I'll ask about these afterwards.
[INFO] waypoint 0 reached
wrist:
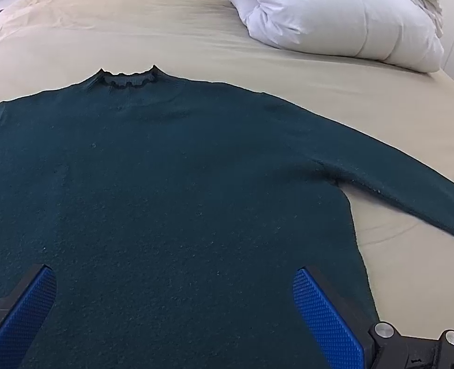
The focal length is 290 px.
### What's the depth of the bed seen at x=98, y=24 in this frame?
Maybe 71.4 cm.

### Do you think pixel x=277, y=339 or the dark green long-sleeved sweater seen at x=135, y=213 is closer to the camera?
Pixel x=277, y=339, it seems.

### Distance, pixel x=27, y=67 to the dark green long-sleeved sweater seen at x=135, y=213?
Estimated: 49.8 cm.

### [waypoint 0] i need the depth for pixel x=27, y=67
50.2 cm or so.

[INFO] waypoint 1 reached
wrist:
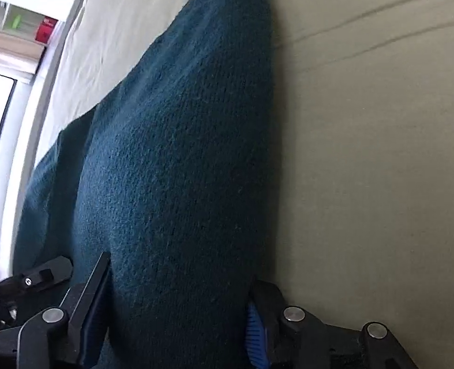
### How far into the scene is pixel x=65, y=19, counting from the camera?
Roughly 143.0 cm.

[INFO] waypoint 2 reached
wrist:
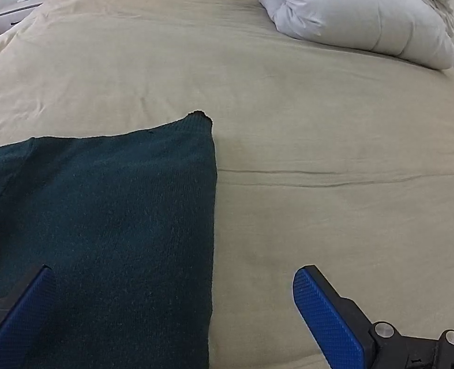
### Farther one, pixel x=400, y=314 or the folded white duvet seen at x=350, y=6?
Farther: the folded white duvet seen at x=350, y=6

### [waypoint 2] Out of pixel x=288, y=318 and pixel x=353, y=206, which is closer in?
Pixel x=288, y=318.

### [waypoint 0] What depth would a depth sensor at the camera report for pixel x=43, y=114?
Close to 38.5 cm.

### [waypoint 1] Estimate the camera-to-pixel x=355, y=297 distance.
Approximately 10.4 cm.

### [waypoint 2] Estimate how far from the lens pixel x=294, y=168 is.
30.2 cm.

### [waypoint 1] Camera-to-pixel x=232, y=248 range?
Approximately 10.3 cm.

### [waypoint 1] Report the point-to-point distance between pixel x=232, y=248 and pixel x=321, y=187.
Best guess: 5.2 cm.

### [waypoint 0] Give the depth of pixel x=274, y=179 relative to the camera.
Somewhere near 37.7 cm.

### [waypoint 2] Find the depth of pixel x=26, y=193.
19.6 cm or so.

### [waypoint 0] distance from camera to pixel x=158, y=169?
Roughly 35.3 cm.

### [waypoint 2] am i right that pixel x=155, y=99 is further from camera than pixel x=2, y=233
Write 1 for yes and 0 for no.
1

